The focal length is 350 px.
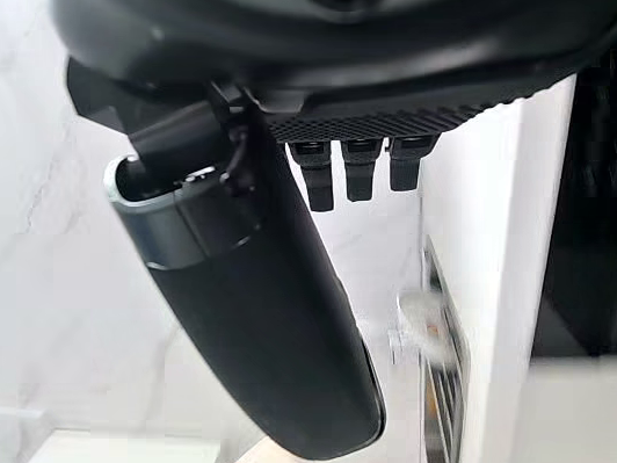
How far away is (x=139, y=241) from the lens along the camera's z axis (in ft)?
0.22

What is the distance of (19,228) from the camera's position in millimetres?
848

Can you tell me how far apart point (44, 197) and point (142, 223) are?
955 mm

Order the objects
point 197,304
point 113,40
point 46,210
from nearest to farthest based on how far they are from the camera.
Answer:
1. point 113,40
2. point 197,304
3. point 46,210

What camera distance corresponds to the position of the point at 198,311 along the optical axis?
0.234 ft

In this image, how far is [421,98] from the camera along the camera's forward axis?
2.39 inches

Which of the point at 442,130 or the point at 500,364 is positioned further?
the point at 500,364

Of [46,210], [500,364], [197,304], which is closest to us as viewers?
[197,304]

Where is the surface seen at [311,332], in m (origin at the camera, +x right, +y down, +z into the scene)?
(0.001, 0.023, 0.079)

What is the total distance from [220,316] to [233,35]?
5.1 cm

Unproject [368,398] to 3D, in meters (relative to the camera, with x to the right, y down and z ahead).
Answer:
(0.017, 0.046, 0.098)

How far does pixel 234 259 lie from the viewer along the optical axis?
0.219 ft

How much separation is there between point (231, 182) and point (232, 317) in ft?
0.09

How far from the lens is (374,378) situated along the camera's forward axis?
105 millimetres

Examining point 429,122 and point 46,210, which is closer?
point 429,122

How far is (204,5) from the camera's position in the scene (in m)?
0.05

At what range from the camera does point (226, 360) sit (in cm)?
7.8

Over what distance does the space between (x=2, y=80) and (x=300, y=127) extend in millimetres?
986

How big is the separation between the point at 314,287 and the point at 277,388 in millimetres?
26

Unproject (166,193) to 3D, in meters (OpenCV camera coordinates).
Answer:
(-0.025, -0.007, 0.063)

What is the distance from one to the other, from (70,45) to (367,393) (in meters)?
0.10

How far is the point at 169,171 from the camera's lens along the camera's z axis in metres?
0.06
